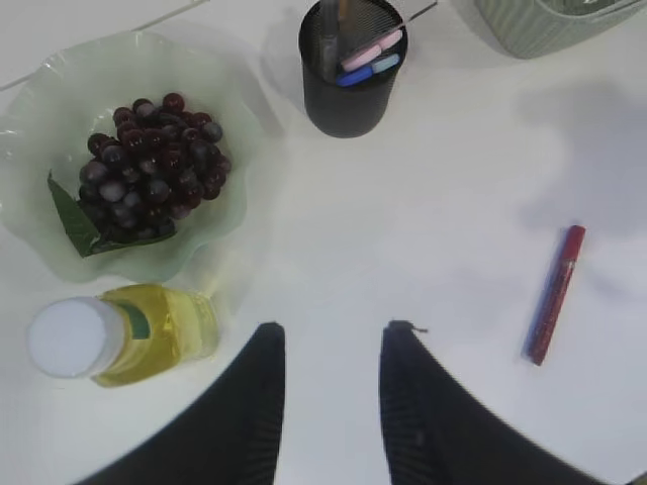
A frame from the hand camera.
The point at (314,66) further away than the point at (256,85)? Reply YES or NO.
=> NO
Along the viewing direction, how far away is the point at (546,119)? No need to be exact.
=> 19 in
How far from the camera would you say the point at (568,462) is? No need to be exact.
=> 17 in
